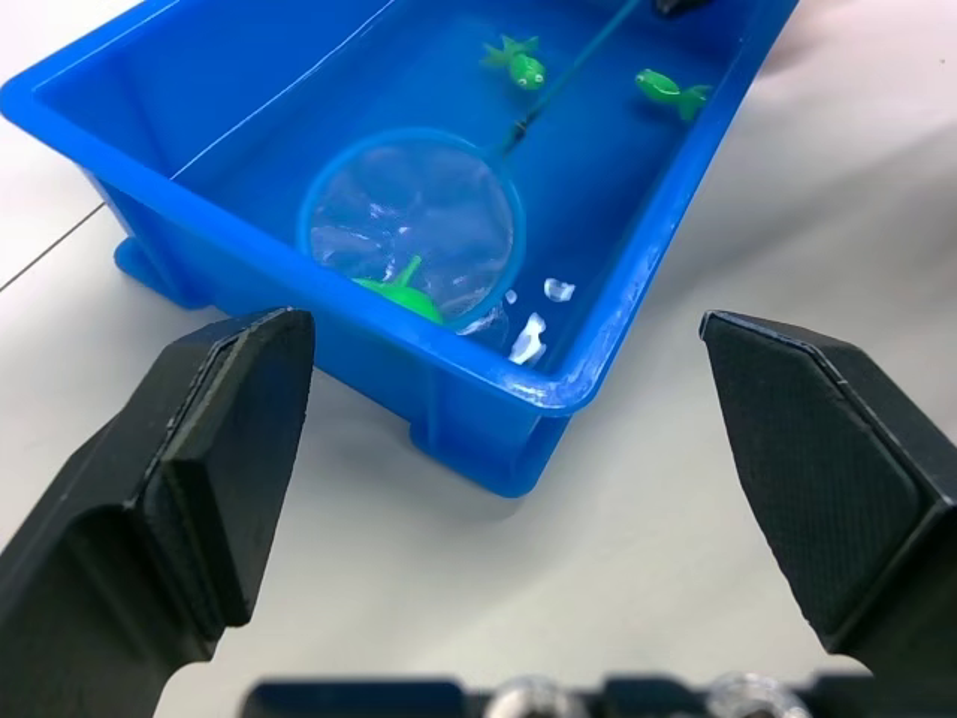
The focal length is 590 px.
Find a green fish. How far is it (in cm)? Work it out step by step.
Position in the image: (527, 71)
Edges: (483, 61), (540, 63)
Apparent size = sqrt((540 - 483)^2 + (63 - 61)^2) = 57 px
Real size ≈ 2.8 cm
Depth = focal length * real size / apparent size = 590 * 2.8 / 57 = 29.0 cm
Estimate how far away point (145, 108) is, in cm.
20.2
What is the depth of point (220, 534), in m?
0.062
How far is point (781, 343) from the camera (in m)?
0.078
